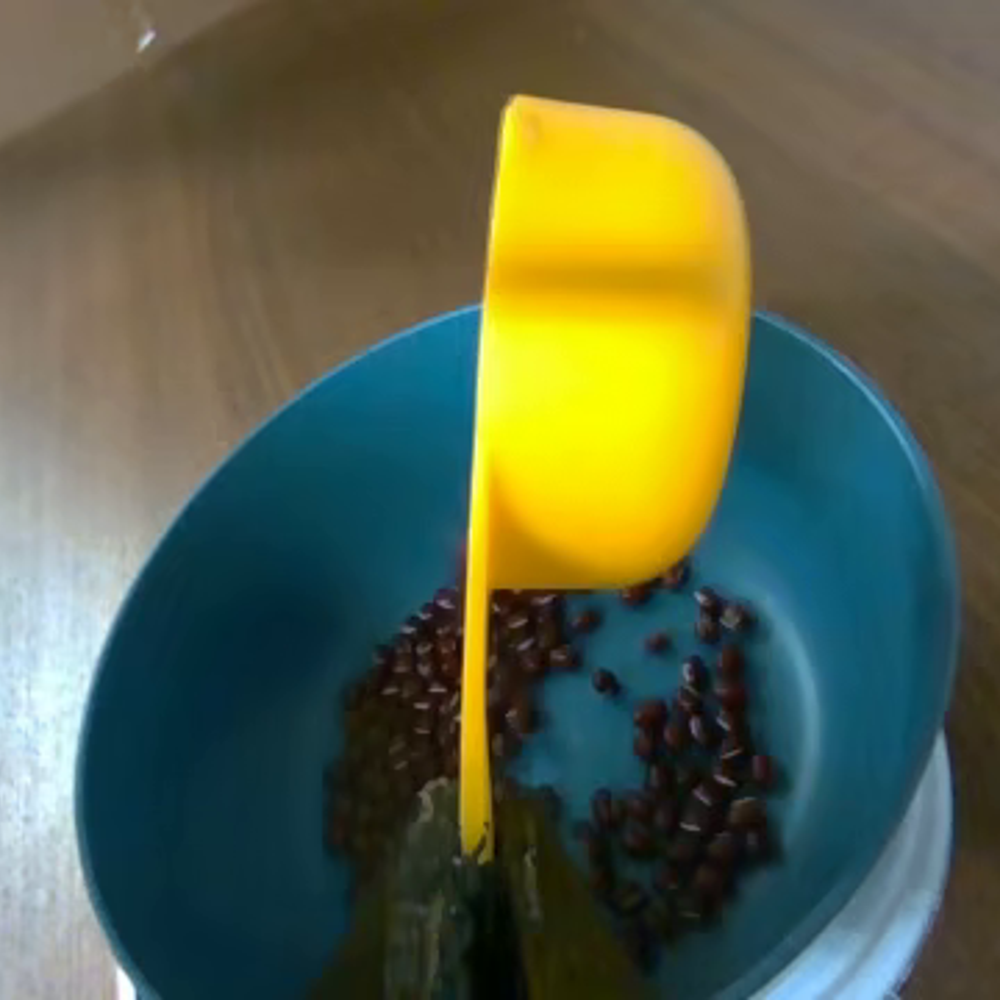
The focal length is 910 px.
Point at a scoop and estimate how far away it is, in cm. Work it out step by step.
Location: (615, 301)
Edges: (474, 476), (718, 496)
Span in pixels = sqrt((718 - 474)^2 + (496 - 476)^2) = 245 px
Physical span ≈ 2.8 cm
Depth = focal length * physical span / span in pixels = 910 * 2.8 / 245 = 10.4 cm
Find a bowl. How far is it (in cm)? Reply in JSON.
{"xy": [306, 551], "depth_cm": 23.7}
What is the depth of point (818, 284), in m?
0.337
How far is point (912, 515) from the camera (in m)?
0.152
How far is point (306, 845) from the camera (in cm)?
21.3
